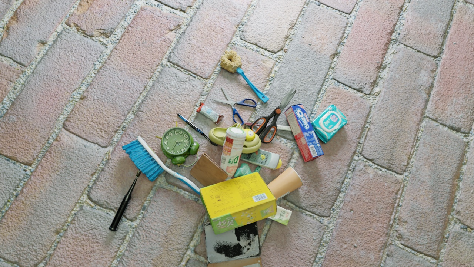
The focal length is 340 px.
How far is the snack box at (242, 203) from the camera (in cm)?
108.8
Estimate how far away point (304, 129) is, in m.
1.206
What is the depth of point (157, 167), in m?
1.123
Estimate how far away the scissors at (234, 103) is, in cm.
127.2
